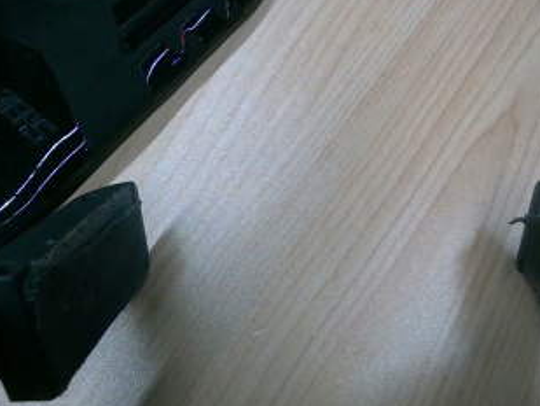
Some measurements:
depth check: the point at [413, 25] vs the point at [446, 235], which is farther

the point at [413, 25]

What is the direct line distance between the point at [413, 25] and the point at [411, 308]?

93mm

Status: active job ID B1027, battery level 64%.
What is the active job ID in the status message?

B1027

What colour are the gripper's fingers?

The gripper's fingers are black.

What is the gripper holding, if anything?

The gripper isn't holding anything.

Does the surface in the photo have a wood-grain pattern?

Yes, the surface has a wood-grain pattern.

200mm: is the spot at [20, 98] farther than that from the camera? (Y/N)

N

